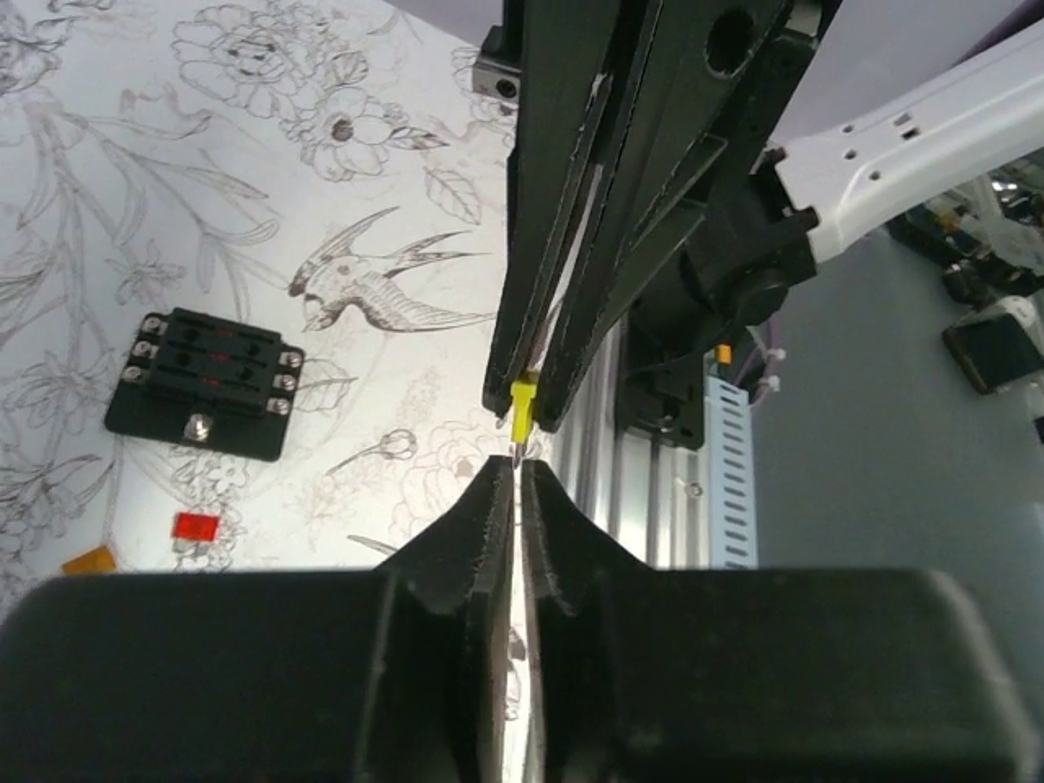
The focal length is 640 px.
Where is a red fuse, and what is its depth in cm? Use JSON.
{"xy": [190, 526], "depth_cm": 31.0}
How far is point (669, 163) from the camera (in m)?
0.117
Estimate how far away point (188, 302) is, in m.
0.362
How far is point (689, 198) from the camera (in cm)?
16.6
